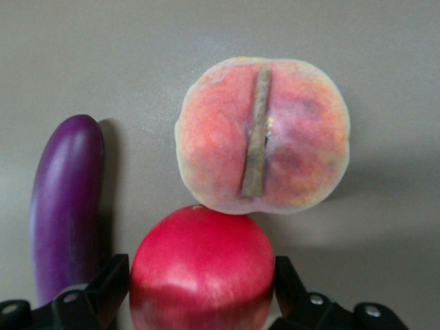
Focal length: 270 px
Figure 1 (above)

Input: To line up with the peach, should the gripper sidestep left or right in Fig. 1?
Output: right
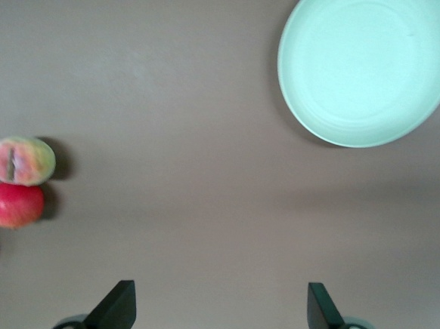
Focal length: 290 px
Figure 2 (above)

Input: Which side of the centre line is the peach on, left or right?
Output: left
